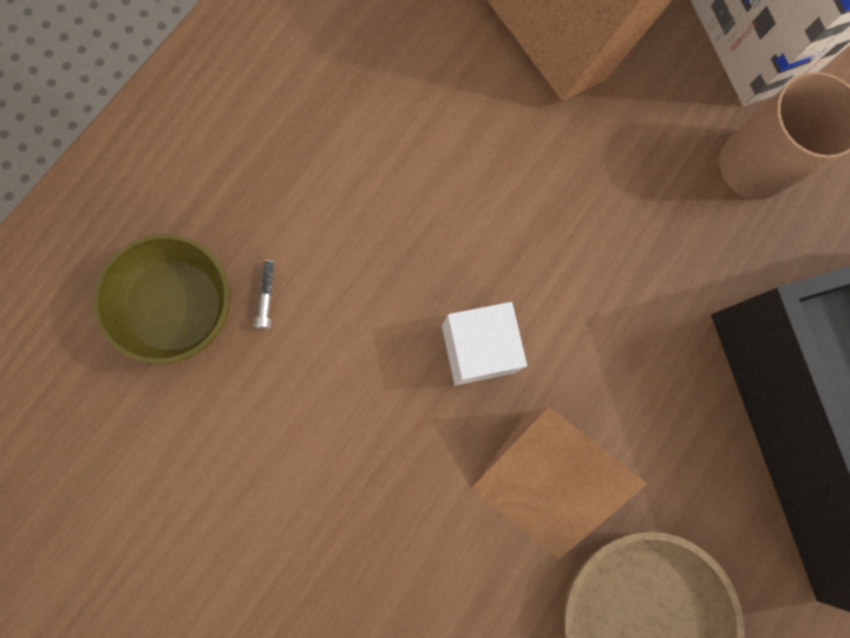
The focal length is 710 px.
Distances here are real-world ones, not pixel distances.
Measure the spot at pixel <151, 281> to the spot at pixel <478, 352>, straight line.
about 17.5 cm
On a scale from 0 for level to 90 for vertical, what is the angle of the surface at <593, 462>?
about 43 deg
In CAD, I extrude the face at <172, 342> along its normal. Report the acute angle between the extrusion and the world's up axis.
about 0 deg
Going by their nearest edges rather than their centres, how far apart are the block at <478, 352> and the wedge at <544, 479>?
about 2.2 cm
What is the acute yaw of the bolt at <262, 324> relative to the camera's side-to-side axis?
about 86 deg
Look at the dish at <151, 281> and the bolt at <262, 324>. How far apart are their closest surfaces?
about 1.4 cm
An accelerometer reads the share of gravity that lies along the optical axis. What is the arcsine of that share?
about 79 deg
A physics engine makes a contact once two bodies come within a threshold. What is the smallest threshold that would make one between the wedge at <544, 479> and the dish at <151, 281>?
about 15.2 cm
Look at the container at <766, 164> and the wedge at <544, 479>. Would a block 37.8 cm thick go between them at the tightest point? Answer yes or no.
no
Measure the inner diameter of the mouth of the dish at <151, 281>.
about 6.1 cm
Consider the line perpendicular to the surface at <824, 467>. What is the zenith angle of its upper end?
about 90 deg
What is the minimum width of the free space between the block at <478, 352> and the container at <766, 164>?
about 15.5 cm
